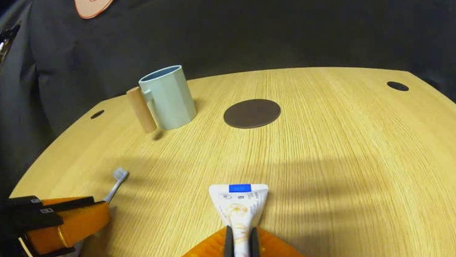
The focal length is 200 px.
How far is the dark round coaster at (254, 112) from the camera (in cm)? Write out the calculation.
Actual size ≈ 8.6 cm
Edge pixels: (223, 117), (280, 109)
Apparent size = sqrt((280 - 223)^2 + (117 - 109)^2) = 58 px
Distance = focal length * actual size / apparent size = 200 * 8.6 / 58 = 29.7 cm
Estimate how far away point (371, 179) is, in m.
0.157
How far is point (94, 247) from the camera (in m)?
0.139
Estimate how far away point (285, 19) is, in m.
0.336
